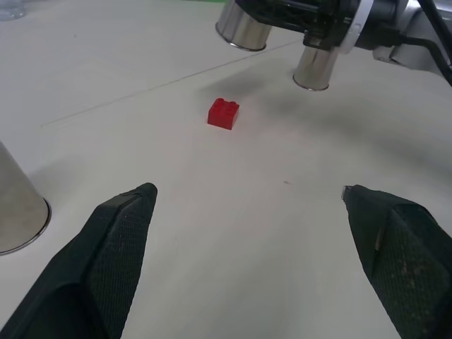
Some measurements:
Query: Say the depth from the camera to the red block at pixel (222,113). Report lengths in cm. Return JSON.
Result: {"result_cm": 32.9}
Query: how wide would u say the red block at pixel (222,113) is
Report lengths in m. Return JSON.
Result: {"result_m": 0.034}
